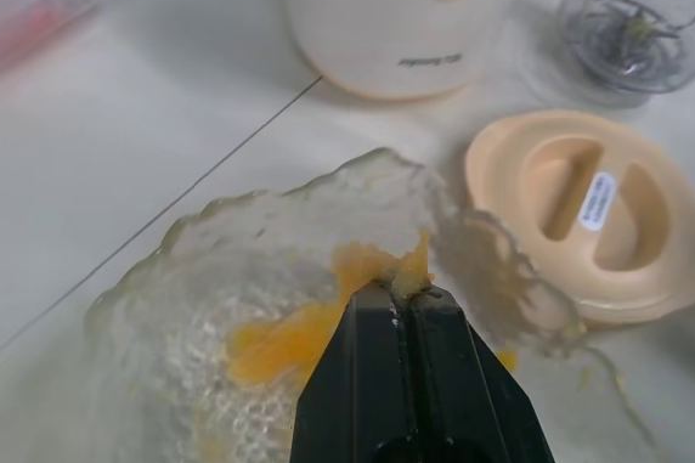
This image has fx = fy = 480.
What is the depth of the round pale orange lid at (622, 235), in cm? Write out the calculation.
Actual span ~ 13.5 cm
Edges: (511, 117), (688, 304)
Apparent span = sqrt((688 - 511)**2 + (304 - 117)**2) = 257 px
Distance = focal length * actual span / apparent span = 480 * 13.5 / 257 = 25.2 cm
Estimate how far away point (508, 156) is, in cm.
27.2
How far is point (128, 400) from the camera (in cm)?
18.5
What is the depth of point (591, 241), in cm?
24.3
